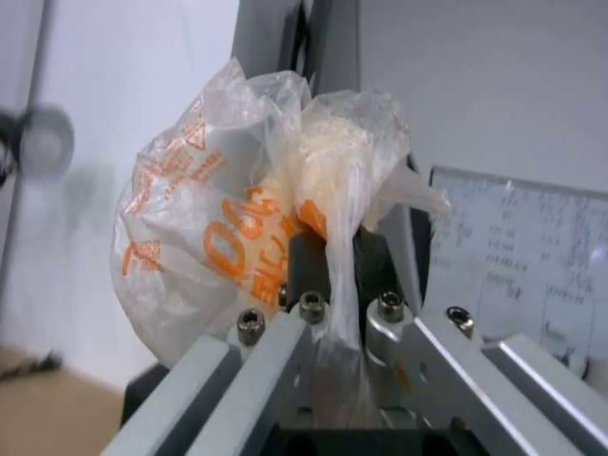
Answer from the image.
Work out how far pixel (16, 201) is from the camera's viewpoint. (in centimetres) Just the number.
80.6

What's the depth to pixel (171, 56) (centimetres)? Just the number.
73.7

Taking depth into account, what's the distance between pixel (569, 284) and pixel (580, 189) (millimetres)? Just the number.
551

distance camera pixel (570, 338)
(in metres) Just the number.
2.283

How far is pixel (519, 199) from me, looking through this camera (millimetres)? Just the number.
2366

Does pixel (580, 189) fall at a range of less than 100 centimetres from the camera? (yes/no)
No.

